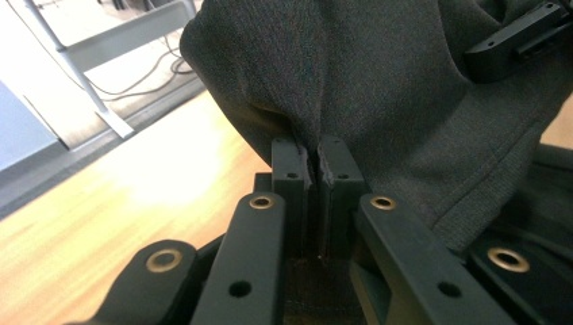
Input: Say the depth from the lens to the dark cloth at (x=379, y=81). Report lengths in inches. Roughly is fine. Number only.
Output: 5
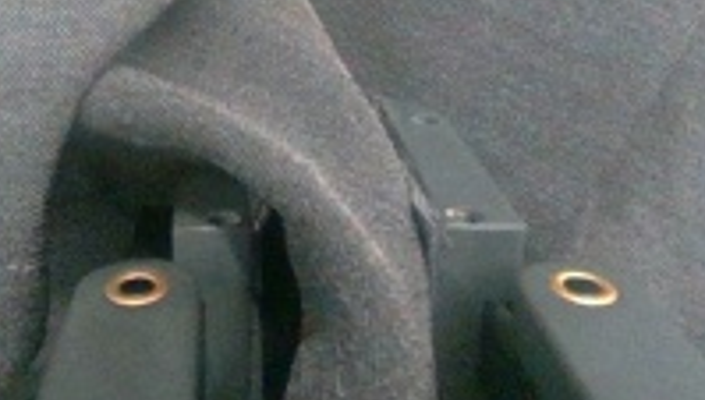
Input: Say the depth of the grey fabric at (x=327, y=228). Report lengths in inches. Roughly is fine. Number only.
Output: 3
